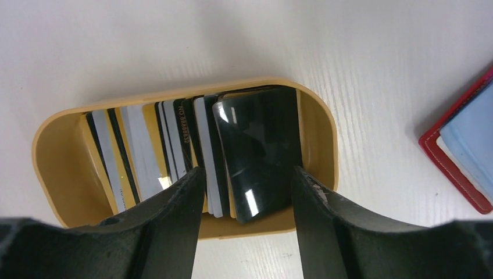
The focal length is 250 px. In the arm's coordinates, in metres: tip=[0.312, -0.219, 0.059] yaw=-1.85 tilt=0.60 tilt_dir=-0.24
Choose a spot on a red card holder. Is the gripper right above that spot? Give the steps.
Red card holder: pixel (435, 153)
Where the gripper would land: (248, 163)
Gap right in the picture ≈ 0.139 m
Gap up in the picture ≈ -0.004 m
Picture right, in the arm's axes = (cos(yaw), sin(yaw)) = (cos(-1.85), sin(-1.85)) = (-0.276, -0.961)
Picture up, in the arm's axes = (-sin(yaw), cos(yaw)) = (0.961, -0.276)
Move = gap right · picture right + gap up · picture up = 0.139 · (-0.276, -0.961) + (-0.004) · (0.961, -0.276) = (-0.042, -0.132) m
Goal = tip + move = (0.312, -0.219) + (-0.042, -0.132) = (0.270, -0.351) m
Length of the move = √((-0.042)² + (-0.132)²) = 0.139 m
Lined up (within 0.02 m)? 0.139 ≥ 0.02, so no
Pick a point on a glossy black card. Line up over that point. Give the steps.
Glossy black card: pixel (256, 116)
Where the gripper would land: (248, 163)
Gap right in the picture ≈ 0.005 m
Gap up in the picture ≈ 0.030 m
Picture right, in the arm's axes = (cos(yaw), sin(yaw)) = (cos(-1.85), sin(-1.85)) = (-0.276, -0.961)
Picture up, in the arm's axes = (-sin(yaw), cos(yaw)) = (0.961, -0.276)
Move = gap right · picture right + gap up · picture up = 0.005 · (-0.276, -0.961) + 0.030 · (0.961, -0.276) = (0.027, -0.013) m
Goal = tip + move = (0.312, -0.219) + (0.027, -0.013) = (0.339, -0.232) m
Length of the move = √(0.027² + (-0.013)²) = 0.030 m
Lined up before moving (within 0.02 m)? 0.030 ≥ 0.02, so no
